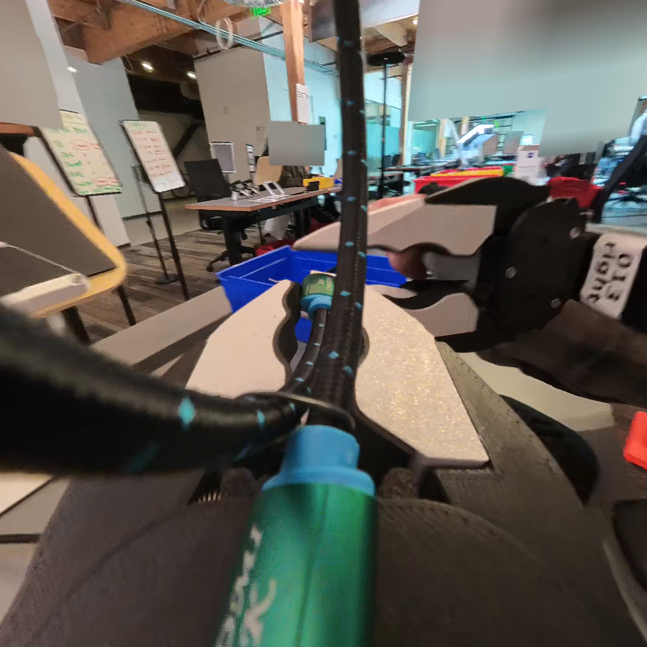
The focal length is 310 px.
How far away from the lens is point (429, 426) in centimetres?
7.0

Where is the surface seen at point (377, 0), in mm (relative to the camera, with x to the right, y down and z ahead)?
(610, -3680, 3354)

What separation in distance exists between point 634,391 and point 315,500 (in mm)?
337

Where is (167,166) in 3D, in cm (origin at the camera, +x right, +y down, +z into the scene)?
(-81.8, -82.5, 157.1)

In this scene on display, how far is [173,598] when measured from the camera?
0.043 m

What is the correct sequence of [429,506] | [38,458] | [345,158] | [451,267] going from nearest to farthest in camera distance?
[38,458], [429,506], [345,158], [451,267]

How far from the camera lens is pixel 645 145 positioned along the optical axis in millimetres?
1695

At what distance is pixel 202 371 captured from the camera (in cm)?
8.3

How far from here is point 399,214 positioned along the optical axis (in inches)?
5.65

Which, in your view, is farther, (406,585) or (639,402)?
(639,402)

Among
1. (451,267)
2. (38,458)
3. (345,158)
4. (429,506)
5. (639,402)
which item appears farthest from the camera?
(639,402)

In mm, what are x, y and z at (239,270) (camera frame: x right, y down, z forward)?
(-166, -108, 602)

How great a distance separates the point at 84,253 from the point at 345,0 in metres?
0.422

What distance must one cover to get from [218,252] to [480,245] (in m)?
4.186

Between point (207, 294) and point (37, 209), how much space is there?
0.393 m

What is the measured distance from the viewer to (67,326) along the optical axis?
1.771 meters

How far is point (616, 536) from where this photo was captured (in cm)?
24.8

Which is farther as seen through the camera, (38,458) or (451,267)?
(451,267)

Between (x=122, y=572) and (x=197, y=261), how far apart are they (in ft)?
13.101

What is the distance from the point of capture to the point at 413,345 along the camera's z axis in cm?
9.2

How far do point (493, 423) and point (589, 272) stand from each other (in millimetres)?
154

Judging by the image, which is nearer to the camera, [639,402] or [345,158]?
[345,158]

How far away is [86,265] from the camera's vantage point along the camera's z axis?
14.38 inches
